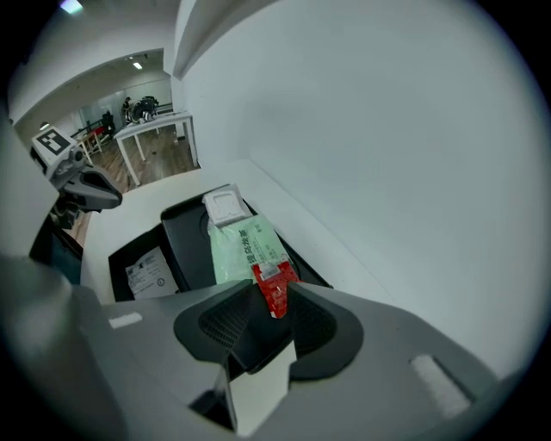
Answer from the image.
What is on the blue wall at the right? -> The wall is white, and it's bare.
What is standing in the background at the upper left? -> It's a white table with some dark equipment on it.
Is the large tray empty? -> No, it has packages in it.
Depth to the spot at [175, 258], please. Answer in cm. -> Looking through the camera, the spot at [175, 258] is about 14 cm away.
